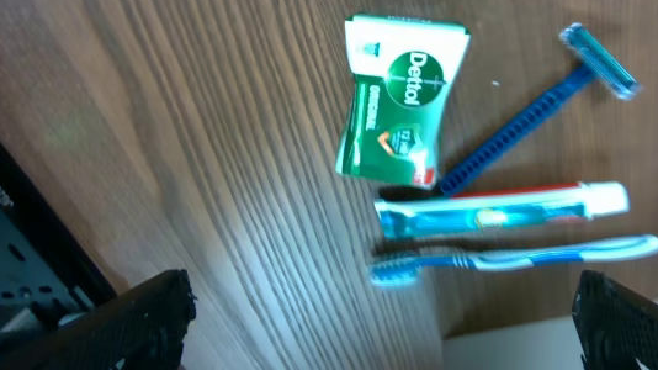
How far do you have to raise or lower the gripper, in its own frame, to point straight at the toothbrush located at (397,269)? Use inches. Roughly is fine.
Shift 5 in down.
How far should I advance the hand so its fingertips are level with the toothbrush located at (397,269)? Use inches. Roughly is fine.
Around 5 in to go.
